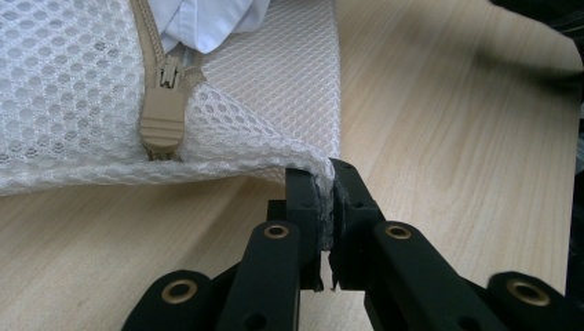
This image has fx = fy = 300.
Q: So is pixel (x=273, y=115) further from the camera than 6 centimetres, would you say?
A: yes
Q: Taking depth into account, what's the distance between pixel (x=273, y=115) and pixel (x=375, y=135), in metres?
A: roughly 0.056 metres
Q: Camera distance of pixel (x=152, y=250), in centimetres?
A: roughly 11.1 centimetres
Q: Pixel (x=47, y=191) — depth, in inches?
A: roughly 4.4 inches
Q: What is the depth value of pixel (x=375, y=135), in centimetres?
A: roughly 15.4 centimetres
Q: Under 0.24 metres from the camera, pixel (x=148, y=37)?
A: yes
